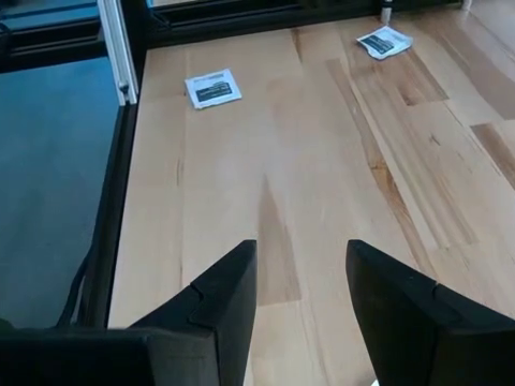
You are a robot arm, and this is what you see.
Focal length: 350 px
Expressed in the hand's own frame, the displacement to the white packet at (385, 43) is 0.12 m to the right, 0.08 m up and 0.34 m forward.
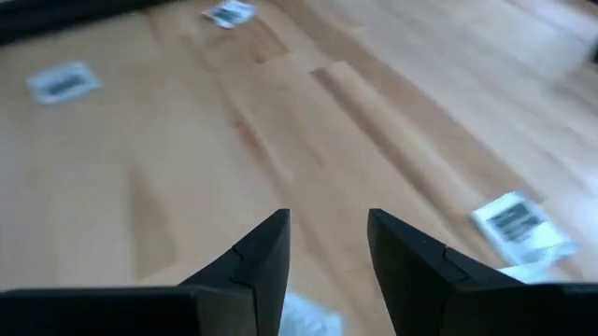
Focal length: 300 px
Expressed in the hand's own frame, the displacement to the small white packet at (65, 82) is 0.26 m to the left, 0.03 m up and 0.23 m forward.
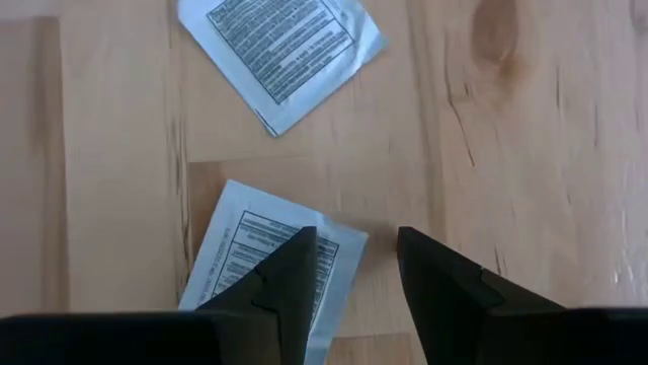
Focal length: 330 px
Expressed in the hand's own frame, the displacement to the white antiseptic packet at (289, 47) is 0.02 m to the left, 0.06 m up and 0.03 m forward.
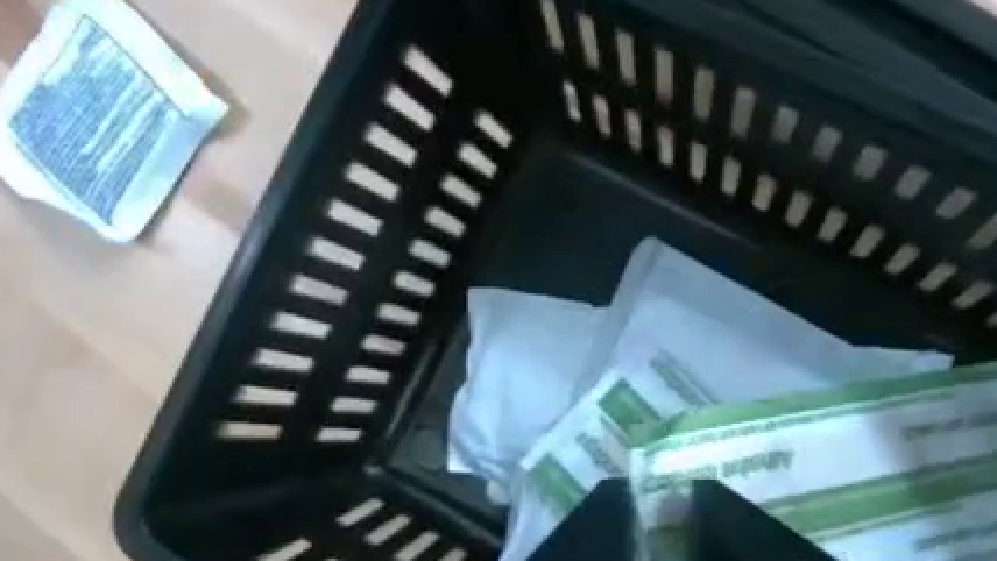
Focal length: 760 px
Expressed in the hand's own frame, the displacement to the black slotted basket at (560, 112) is 0.02 m to the left, 0.05 m up and 0.06 m forward.
